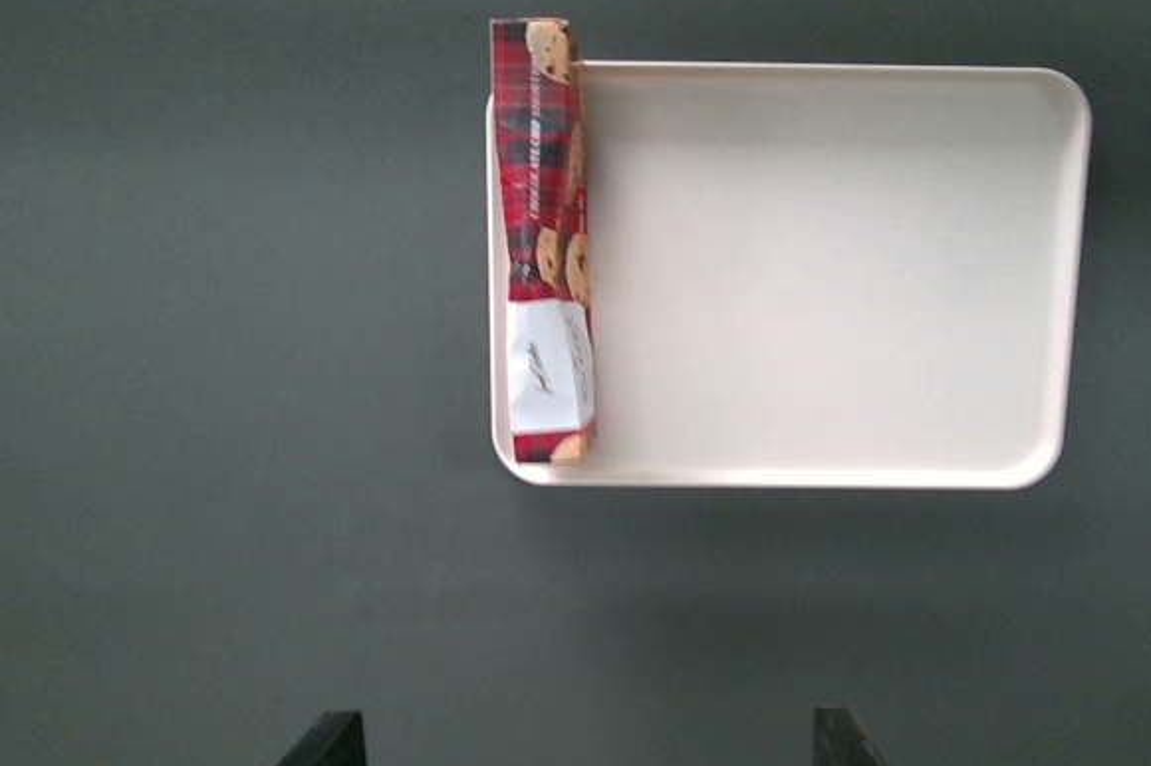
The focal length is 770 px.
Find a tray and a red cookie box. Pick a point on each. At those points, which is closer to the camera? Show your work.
Tray: pixel (834, 276), depth ≈ 48.6 cm
Red cookie box: pixel (546, 241), depth ≈ 40.4 cm
Compare the depths: 40.4 < 48.6
Closer: red cookie box
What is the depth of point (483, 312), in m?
0.493
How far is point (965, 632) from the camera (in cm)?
52.9
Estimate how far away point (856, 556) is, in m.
0.519
